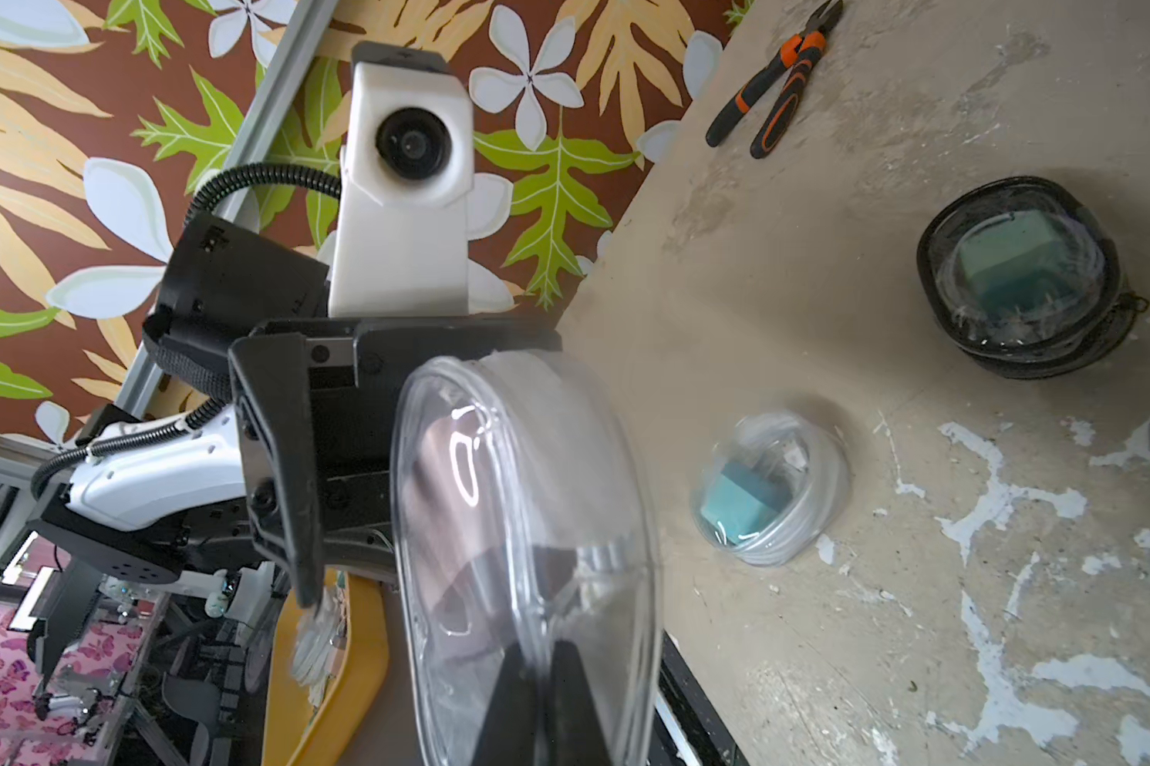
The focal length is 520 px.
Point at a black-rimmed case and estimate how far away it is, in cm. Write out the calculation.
Location: (1021, 280)
Edge pixels: (984, 186), (1063, 372)
Size in the image = √((1063 - 984)² + (372 - 186)²) = 202 px
Physical size ≈ 10.7 cm
Depth = focal length · physical size / size in the image = 520 · 10.7 / 202 = 27.5 cm
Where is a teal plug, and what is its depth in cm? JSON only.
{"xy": [736, 502], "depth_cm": 35.7}
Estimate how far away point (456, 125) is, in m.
0.146
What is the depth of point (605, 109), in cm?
68.2
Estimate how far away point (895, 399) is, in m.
0.335
